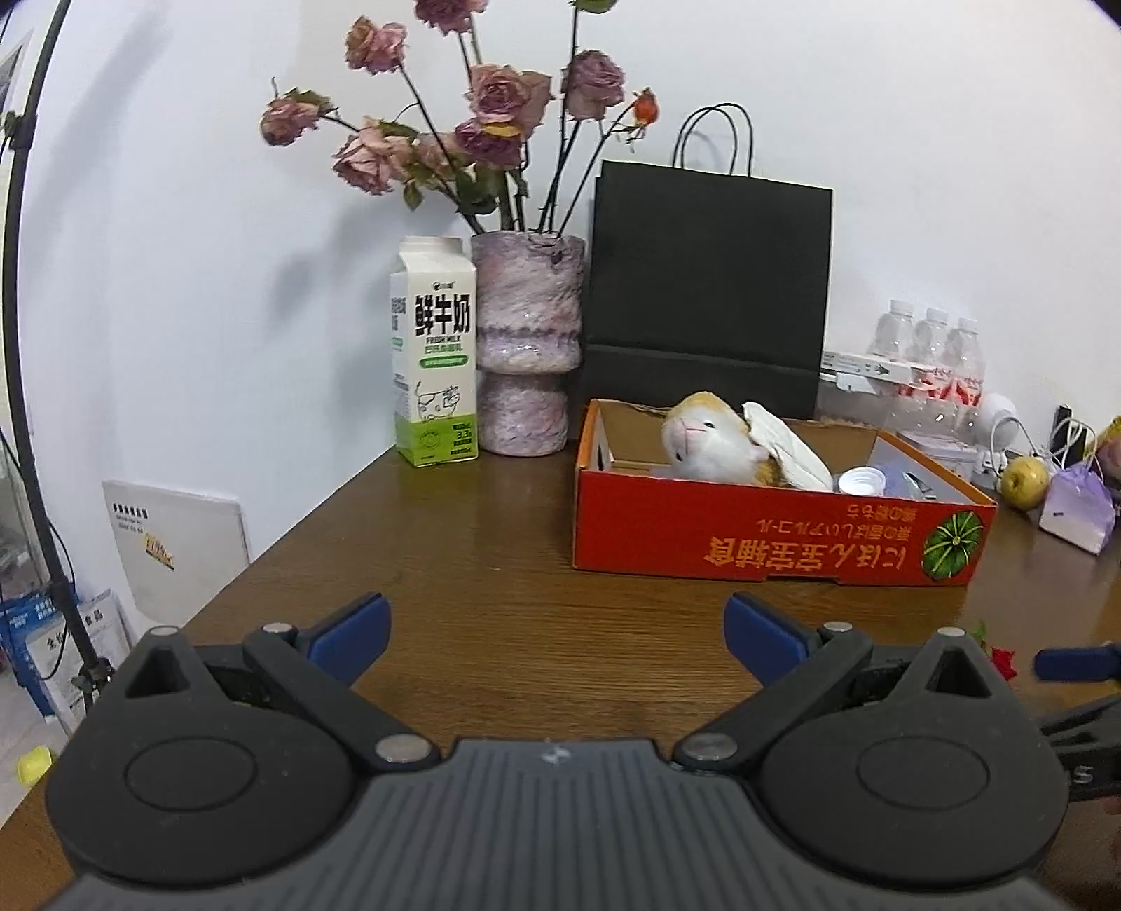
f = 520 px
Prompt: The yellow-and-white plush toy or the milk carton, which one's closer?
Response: The yellow-and-white plush toy.

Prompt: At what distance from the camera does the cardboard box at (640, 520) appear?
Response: Approximately 12.8 inches.

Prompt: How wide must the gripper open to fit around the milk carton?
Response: Approximately 3.4 inches.

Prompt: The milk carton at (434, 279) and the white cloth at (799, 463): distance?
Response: Approximately 14.6 inches.

